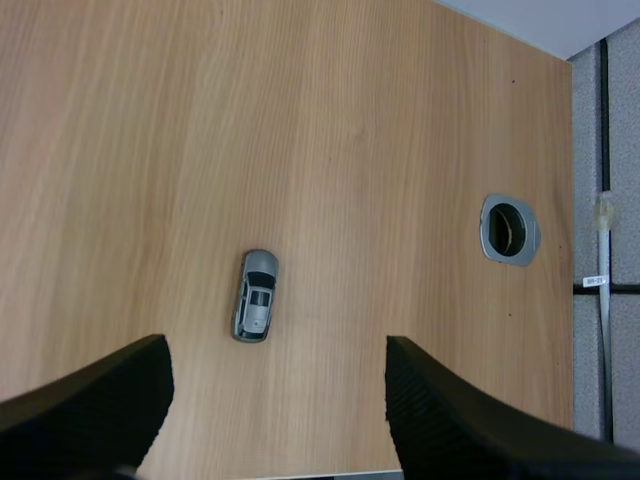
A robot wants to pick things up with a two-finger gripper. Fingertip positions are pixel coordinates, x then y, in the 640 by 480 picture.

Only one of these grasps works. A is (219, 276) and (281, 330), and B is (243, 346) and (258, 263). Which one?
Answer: A

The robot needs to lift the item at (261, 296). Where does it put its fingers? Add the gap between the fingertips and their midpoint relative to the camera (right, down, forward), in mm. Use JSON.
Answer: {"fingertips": [[221, 290], [283, 300]], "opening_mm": 47, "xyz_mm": [-52, 39, 292]}

